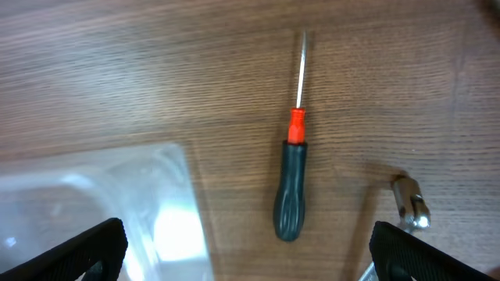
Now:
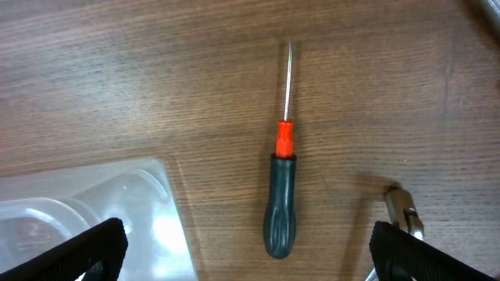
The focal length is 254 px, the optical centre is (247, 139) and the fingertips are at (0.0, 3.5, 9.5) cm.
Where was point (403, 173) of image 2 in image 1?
[411, 162]
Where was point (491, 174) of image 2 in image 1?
[497, 165]
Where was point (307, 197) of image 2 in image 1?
[317, 184]
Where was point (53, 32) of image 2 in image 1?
[77, 21]
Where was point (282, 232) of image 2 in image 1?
[291, 217]
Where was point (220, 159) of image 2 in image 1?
[234, 145]
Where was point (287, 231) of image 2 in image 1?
[297, 216]
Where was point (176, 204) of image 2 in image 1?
[192, 188]
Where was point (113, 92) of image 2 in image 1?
[133, 79]
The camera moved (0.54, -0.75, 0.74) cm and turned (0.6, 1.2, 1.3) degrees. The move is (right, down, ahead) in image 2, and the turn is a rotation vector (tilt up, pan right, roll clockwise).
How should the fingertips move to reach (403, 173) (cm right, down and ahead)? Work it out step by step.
Match in image 1: (411, 162)
Lens distortion: small
Without the rotation = (411, 162) rotated by (-0.6, -1.2, -1.3) degrees = (404, 161)
Parallax in y = 161 - 173 = -12 px
Pixels from centre = 161 - 139 = 22 px
Depth = (focal length · move down - pixels from centre · move ahead) / parallax = (254 · (-0.75) - 22 · 0.74) / (-12) = (-190.5 - 16.28) / (-12) = -206.78 / (-12) = 17.2 cm
Right of the camera = (x - centre x) · depth / focal length = (403 - 247) · 17.2 / 254 = 10.6 cm
Down from the camera = (y - centre y) · depth / focal length = (173 - 139) · 17.2 / 254 = 2.3 cm
From the fingertips = (right, down, depth) - fingertips = (10.6, 2.3, 17.2) - (0.0, 3.5, 9.5) = (10.6, -1.2, 7.7) cm
Would closing now pinch that exact spot? no
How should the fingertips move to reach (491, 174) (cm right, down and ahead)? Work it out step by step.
Match in image 1: (497, 165)
Lens distortion: small
Without the rotation = (497, 165) rotated by (-0.6, -1.2, -1.3) degrees = (488, 162)
Parallax in y = 162 - 174 = -12 px
Pixels from centre = 162 - 139 = 23 px
Depth = (focal length · move down - pixels from centre · move ahead) / parallax = (254 · (-0.75) - 23 · 0.74) / (-12) = (-190.5 - 17.02) / (-12) = -207.52 / (-12) = 17.3 cm
Right of the camera ≈ 16.8 cm
Down from the camera ≈ 2.4 cm
From the fingertips = (right, down, depth) - fingertips = (16.8, 2.4, 17.3) - (0.0, 3.5, 9.5) = (16.8, -1.1, 7.8) cm
Would closing now pinch that exact spot? no
